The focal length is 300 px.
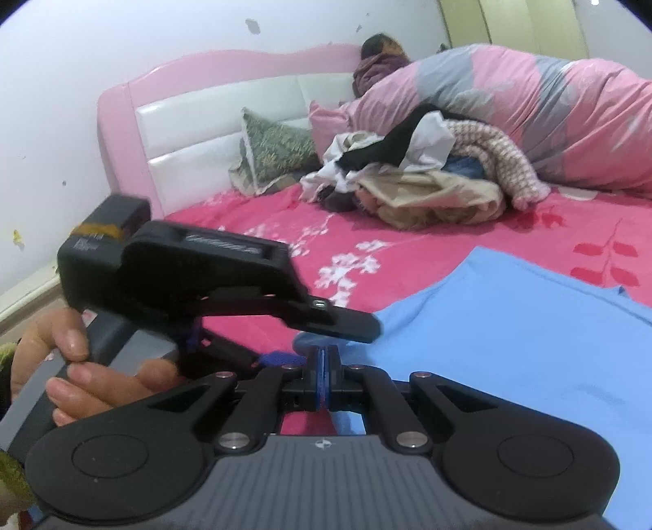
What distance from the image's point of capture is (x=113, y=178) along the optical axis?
2.606 ft

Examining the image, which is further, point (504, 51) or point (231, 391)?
point (504, 51)

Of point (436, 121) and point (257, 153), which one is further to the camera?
point (257, 153)

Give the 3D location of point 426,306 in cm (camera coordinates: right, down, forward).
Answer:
(9.4, 2.4, 26.4)

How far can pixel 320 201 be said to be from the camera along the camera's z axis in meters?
0.645

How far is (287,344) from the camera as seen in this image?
257 millimetres

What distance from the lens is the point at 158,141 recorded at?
80.3 cm

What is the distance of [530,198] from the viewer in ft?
1.164

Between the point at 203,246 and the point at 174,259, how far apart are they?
1.6 cm

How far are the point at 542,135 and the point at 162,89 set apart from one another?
109.0 cm

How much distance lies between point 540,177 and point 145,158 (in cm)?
109.5

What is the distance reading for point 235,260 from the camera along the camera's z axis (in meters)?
0.130

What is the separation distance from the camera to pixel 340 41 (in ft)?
3.798

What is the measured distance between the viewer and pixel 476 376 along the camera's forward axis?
184 mm

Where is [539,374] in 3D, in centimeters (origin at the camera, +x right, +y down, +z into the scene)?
(15.2, 6.6, 16.7)

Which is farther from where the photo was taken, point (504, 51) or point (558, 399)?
point (504, 51)

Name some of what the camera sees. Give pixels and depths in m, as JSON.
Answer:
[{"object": "light blue garment", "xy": [509, 326], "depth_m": 0.215}, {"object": "pink headboard", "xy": [228, 106], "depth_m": 0.905}, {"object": "green pillow", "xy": [273, 151], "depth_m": 0.831}]

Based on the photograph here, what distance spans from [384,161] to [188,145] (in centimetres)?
73.6
